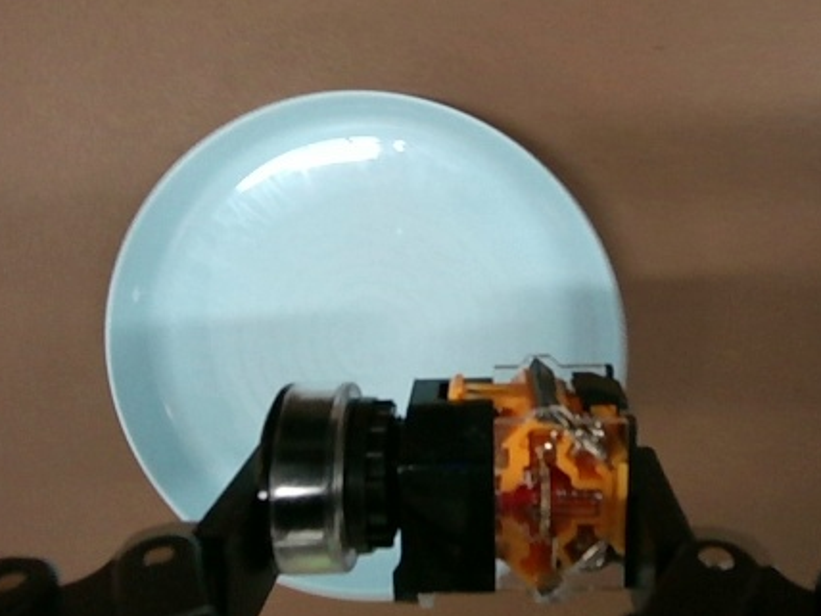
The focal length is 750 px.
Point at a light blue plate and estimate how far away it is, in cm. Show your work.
Position in the image: (369, 240)
Endpoints: (108, 353), (573, 200)
Apparent size = √((573 − 108)² + (353 − 200)²) = 490 px
Actual size ≈ 17.4 cm
Depth = focal length × actual size ÷ apparent size = 750 × 17.4 ÷ 490 = 26.6 cm
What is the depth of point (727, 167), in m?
0.274
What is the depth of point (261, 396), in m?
0.279
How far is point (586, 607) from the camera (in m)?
0.294
